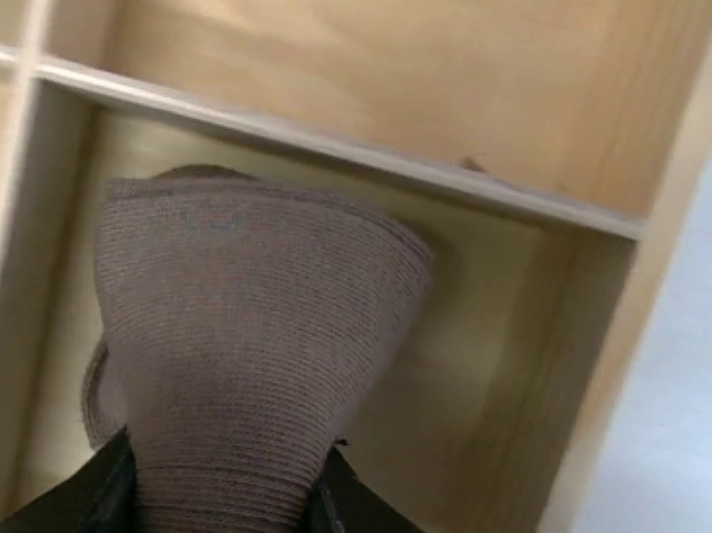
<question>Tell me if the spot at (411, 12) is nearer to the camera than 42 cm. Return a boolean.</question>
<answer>true</answer>
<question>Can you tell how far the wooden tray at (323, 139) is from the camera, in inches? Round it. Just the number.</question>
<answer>5</answer>
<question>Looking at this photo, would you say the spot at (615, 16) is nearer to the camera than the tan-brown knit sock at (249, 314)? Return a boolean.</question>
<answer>false</answer>
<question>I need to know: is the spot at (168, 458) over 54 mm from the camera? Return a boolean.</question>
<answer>true</answer>
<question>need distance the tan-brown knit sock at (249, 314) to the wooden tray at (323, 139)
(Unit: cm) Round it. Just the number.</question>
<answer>3</answer>
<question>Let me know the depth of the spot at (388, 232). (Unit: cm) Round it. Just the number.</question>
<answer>13</answer>
